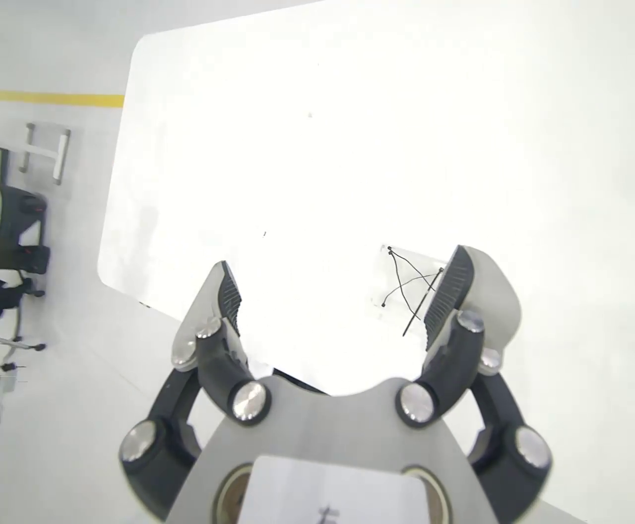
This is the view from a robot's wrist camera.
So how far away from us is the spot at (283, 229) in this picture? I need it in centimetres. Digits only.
36.7
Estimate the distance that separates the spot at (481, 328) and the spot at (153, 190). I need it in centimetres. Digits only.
62.3
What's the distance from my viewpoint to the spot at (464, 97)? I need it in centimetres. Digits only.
27.5
